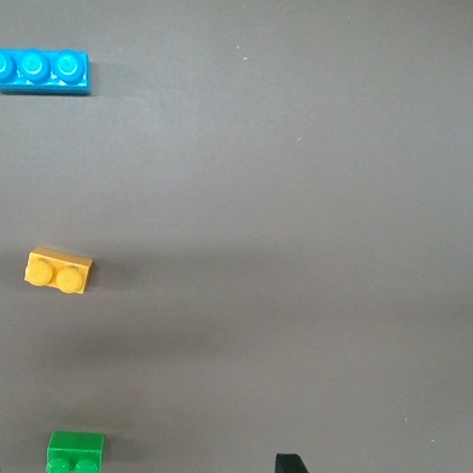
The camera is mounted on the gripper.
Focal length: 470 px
So, the yellow block near (53, 269) or the green two-stud brick near (73, 451), which would you say is farther from the gripper's fingertips? -> the green two-stud brick
How should the gripper move sideways to get away from the blue three-stud brick near (13, 70): to the left or to the right? -> right
Down or up: in the picture, where is the blue three-stud brick near (13, 70) compared with the yellow block near (53, 269)? -> up
